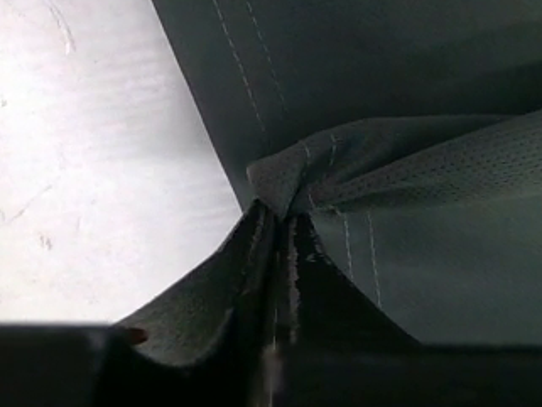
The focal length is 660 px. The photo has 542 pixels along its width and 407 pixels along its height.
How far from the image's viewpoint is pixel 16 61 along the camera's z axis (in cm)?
14.7

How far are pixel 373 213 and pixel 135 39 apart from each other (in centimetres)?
7.1

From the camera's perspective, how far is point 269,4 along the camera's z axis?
138 millimetres

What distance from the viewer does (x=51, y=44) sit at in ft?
0.473

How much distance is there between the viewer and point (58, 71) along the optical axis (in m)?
0.148

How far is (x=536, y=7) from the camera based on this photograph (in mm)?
137

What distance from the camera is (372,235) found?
0.173m

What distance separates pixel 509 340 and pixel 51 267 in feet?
0.434

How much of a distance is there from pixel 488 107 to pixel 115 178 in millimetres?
92

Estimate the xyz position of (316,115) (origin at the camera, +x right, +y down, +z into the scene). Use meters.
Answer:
(0.011, -0.021, 0.154)

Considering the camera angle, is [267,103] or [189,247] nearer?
[267,103]

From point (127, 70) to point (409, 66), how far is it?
0.208 ft

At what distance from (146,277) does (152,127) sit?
49 mm

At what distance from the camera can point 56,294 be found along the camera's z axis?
0.625ft

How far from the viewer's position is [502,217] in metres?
0.169

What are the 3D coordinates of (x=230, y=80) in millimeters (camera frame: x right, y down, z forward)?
(-9, -28, 148)

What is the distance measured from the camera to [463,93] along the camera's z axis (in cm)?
15.0

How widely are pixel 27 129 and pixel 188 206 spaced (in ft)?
0.141

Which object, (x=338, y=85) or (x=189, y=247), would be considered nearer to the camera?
(x=338, y=85)

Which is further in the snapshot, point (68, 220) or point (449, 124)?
point (68, 220)

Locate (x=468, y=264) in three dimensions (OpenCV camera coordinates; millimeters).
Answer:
(54, 16, 179)
